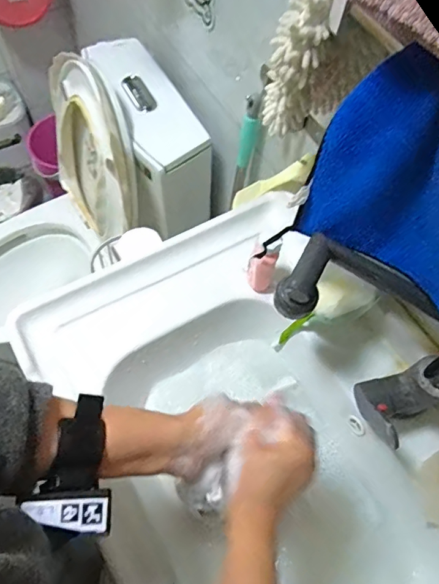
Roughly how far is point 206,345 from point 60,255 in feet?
2.539

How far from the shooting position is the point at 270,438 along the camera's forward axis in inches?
14.97

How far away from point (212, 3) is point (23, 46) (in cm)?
105.1

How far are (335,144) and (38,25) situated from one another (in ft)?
4.441

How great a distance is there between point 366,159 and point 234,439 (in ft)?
0.880

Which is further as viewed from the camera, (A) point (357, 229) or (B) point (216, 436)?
(A) point (357, 229)

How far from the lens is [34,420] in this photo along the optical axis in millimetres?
315

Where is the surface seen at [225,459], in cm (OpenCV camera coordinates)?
(0.5, 15.3, 39.5)

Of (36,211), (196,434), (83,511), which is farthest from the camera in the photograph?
(36,211)

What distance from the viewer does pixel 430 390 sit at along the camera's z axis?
0.477 m

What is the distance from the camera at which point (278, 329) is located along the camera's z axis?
0.662 metres

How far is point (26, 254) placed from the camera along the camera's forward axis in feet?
4.057

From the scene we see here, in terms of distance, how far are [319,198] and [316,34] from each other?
0.138m

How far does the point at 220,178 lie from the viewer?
0.916 meters

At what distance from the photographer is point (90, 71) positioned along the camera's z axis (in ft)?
2.562

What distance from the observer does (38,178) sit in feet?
4.776

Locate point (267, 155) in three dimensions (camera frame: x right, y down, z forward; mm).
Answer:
(79, -225, 736)

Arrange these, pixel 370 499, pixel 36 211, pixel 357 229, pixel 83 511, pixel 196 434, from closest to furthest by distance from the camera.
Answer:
1. pixel 83 511
2. pixel 196 434
3. pixel 357 229
4. pixel 370 499
5. pixel 36 211

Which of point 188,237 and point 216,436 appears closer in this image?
point 216,436

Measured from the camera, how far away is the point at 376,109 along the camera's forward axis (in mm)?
343

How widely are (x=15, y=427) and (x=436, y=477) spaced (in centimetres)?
48.4

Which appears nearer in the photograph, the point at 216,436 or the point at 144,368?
the point at 216,436

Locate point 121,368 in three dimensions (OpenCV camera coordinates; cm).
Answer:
(-13.4, 10.5, 59.4)
